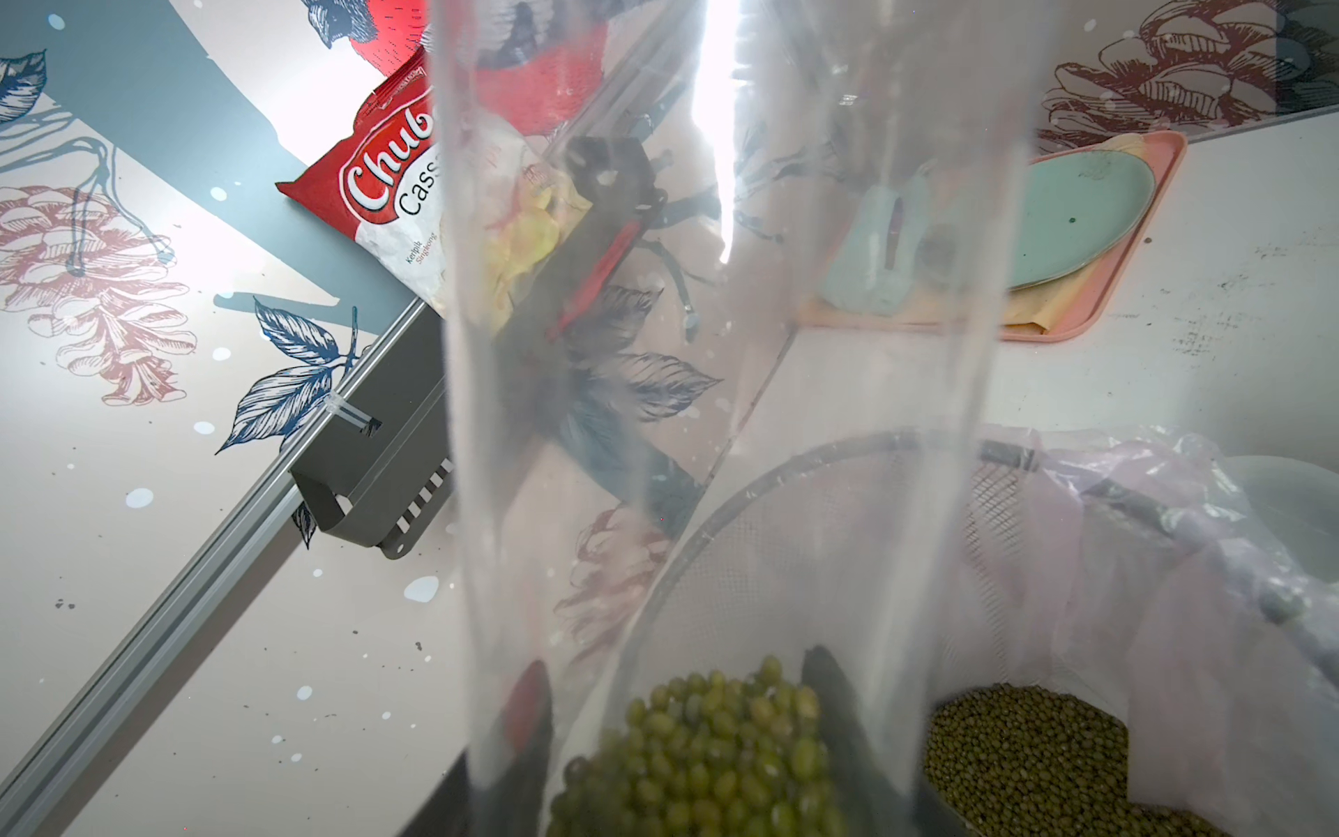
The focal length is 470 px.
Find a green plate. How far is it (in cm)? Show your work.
Position in the image: (1090, 190)
Edge pixels: (1024, 213), (1130, 230)
Size in the image = √((1130 - 1024)² + (230 - 213)²) = 107 px
Physical size ≈ 10.8 cm
Depth = focal length · physical size / size in the image = 470 · 10.8 / 107 = 47.4 cm
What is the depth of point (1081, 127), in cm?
59.6
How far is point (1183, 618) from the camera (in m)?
0.13
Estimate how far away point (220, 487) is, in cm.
43.1
